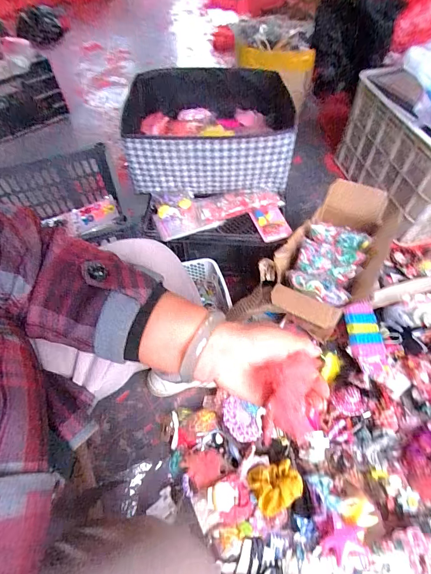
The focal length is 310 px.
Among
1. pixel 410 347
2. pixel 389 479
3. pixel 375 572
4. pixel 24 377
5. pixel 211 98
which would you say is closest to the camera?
pixel 24 377

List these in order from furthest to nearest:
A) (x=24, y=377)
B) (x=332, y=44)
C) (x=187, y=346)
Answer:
(x=332, y=44), (x=187, y=346), (x=24, y=377)

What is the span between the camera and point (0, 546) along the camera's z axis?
180 mm

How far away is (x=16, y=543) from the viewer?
18.7cm

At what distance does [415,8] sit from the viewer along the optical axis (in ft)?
3.61

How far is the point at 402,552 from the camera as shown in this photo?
0.55 m

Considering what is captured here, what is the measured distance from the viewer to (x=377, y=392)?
73.0 centimetres

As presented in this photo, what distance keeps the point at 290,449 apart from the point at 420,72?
909 mm

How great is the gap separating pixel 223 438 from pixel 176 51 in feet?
7.72

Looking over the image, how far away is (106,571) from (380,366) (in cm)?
67.2

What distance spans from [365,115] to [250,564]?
1.21 meters

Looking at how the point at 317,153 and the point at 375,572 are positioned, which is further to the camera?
the point at 317,153

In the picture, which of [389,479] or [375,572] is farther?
[389,479]

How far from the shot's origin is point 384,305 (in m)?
0.83

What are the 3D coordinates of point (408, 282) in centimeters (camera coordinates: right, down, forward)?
(55.1, -1.3, 88.9)

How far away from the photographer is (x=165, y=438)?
696 mm

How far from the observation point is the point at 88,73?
2048 millimetres

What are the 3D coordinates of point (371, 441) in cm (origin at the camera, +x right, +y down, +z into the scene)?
(33.6, 33.2, 66.9)

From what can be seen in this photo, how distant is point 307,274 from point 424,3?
1.17m

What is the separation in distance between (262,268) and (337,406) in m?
0.35

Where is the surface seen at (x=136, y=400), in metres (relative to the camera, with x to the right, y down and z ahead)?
(-0.189, 0.271, 0.745)

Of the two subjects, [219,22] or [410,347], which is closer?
[410,347]

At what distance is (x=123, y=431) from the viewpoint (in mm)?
714
